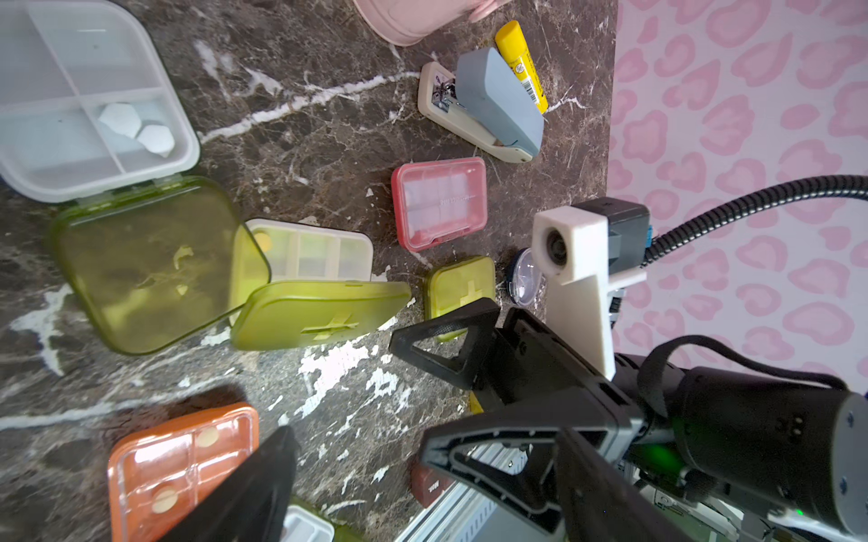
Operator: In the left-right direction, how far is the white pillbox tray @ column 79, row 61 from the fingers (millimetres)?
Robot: 144 millimeters left.
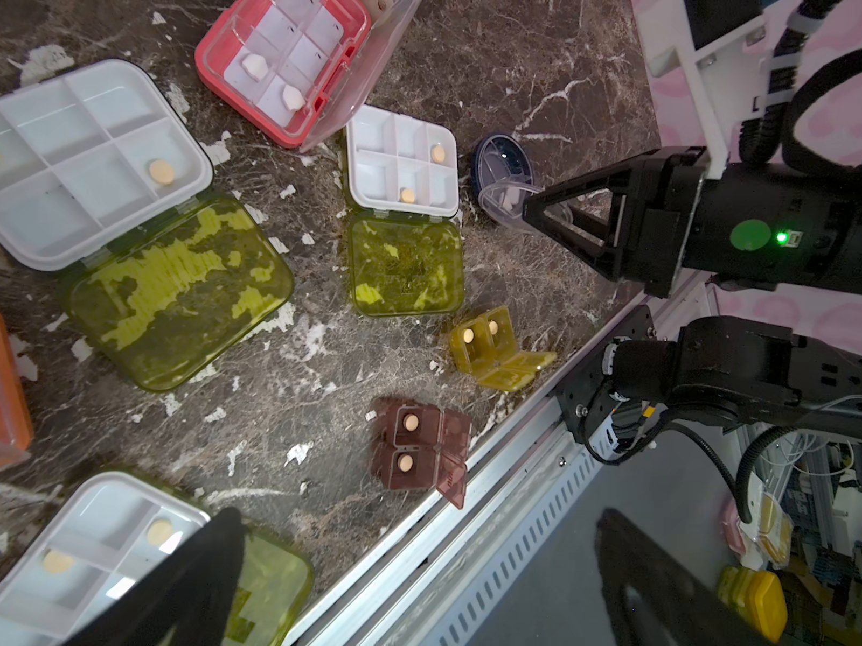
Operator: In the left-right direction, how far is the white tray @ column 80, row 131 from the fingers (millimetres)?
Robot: 158 millimeters left.
